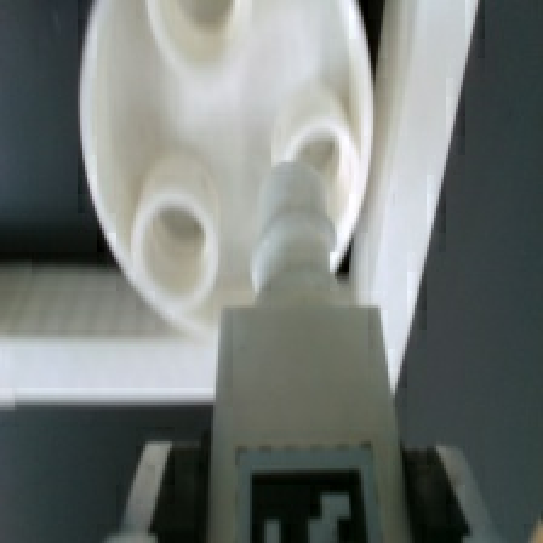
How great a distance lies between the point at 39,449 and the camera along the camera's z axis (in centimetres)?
21.2

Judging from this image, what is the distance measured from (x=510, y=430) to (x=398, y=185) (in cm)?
15.3

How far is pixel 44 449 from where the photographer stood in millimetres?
212

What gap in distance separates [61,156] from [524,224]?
217mm

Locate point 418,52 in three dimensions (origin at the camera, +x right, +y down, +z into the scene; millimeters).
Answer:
(48, -41, 130)

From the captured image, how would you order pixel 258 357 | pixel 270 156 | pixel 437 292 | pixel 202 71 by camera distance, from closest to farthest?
1. pixel 258 357
2. pixel 202 71
3. pixel 270 156
4. pixel 437 292

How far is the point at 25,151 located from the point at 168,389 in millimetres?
82

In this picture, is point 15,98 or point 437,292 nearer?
point 15,98

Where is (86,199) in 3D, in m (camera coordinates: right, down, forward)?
(-0.084, -0.017, 0.170)

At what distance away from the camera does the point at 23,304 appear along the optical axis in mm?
171

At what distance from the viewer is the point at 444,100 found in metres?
0.14

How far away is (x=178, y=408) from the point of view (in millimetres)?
210

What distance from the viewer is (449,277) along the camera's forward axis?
19.7 centimetres

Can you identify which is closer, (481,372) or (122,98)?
(122,98)

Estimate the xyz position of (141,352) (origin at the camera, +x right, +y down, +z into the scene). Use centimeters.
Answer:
(-5.8, 2.1, 16.6)

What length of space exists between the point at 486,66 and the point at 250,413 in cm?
14.7

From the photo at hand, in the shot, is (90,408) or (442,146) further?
(90,408)

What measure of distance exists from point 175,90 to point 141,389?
0.241 ft

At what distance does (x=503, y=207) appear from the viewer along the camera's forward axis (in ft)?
0.61

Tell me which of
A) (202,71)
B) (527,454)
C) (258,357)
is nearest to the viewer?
(258,357)

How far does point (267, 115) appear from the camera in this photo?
0.16 meters

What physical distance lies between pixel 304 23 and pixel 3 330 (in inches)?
5.75

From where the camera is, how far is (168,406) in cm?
20.9
